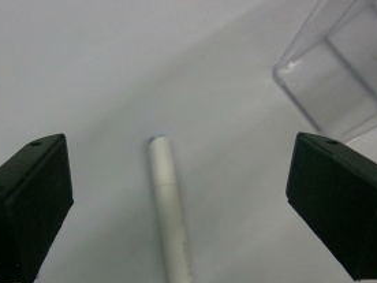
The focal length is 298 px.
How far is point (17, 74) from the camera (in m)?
0.187
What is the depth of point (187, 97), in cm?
18.2
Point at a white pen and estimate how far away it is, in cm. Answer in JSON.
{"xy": [171, 226], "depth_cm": 15.3}
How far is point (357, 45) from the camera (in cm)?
18.8
